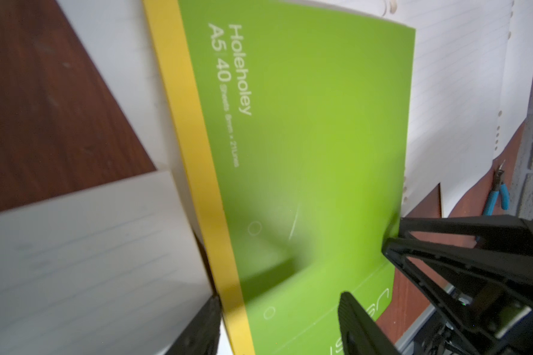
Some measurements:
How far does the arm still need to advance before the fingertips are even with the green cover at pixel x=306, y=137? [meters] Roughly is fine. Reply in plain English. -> Along the tool axis, the green cover at pixel x=306, y=137 sits beyond the tool tip by 0.04 m.
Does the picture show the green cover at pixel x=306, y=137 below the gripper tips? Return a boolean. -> False.
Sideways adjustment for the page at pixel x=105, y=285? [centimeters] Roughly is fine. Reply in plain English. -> The TCP must translate sideways to align with the page at pixel x=105, y=285, by 7 cm to the left.
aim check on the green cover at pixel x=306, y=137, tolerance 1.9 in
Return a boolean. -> False
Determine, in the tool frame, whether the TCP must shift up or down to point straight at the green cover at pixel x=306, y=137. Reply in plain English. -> To aim directly at the green cover at pixel x=306, y=137, the end effector must shift, in its own frame, up.
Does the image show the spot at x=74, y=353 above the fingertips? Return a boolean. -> False.
